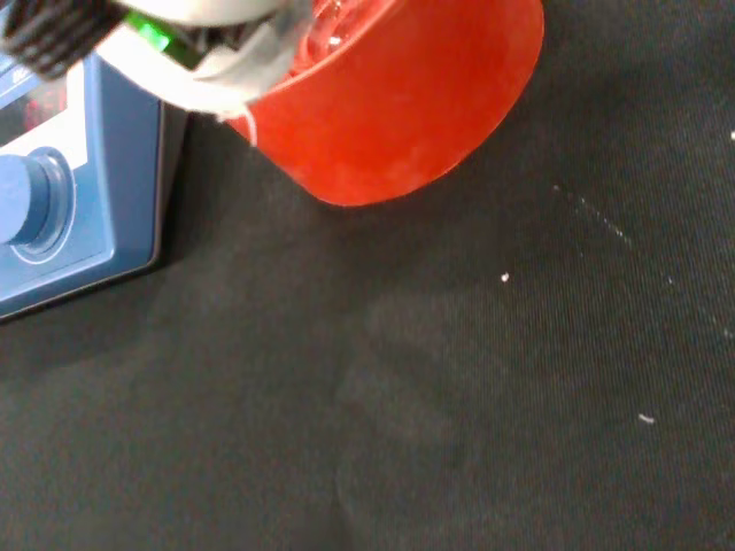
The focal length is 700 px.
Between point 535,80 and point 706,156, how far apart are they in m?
0.053

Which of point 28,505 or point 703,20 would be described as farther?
point 28,505

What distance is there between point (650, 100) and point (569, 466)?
0.086 m

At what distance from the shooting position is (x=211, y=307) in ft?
0.718

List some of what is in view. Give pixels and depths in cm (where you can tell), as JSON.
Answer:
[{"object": "blue stirrer hotplate", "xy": [57, 194], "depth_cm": 23.5}, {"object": "red ring stand", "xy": [401, 102]}]

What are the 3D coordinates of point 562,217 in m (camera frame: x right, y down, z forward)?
(0.044, -0.014, 0.161)

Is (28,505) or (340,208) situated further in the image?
(28,505)

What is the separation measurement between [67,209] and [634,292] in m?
0.181

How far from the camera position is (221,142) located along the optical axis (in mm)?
259

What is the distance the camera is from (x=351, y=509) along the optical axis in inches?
6.23

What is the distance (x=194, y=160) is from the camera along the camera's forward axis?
0.865ft

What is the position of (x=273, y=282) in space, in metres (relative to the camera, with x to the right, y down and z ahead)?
(-0.029, 0.002, 0.207)

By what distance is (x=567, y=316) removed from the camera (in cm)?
14.9

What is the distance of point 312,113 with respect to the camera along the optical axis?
170 millimetres

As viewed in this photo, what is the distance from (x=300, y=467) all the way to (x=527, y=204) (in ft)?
0.276

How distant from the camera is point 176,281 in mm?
236

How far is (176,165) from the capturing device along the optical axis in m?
0.261

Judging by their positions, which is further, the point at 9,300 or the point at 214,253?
the point at 9,300
